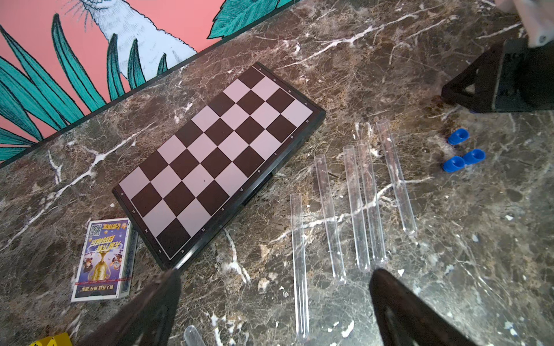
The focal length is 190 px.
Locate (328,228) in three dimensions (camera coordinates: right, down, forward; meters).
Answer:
(0.073, 0.074, 0.250)

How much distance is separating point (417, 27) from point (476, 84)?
19.9cm

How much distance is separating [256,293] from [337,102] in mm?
282

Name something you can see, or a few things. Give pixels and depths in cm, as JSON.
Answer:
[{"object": "small card box", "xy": [103, 260], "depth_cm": 24.2}]

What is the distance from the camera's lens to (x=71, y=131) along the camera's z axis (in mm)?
339

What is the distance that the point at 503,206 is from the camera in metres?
0.241

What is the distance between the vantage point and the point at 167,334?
0.276 feet

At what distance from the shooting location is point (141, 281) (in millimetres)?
247

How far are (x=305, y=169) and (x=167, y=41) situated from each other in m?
0.341

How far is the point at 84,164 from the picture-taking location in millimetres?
314

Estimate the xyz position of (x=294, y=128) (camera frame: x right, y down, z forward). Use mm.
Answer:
(31, -51, 271)

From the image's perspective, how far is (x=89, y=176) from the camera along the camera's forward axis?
1.003 feet

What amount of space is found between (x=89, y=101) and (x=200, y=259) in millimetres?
354

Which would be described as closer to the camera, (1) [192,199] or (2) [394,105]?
(1) [192,199]

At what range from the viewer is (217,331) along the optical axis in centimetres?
22.3

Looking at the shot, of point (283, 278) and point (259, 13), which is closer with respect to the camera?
point (283, 278)

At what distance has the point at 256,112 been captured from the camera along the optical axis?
0.936 ft

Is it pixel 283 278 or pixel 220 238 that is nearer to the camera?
pixel 283 278
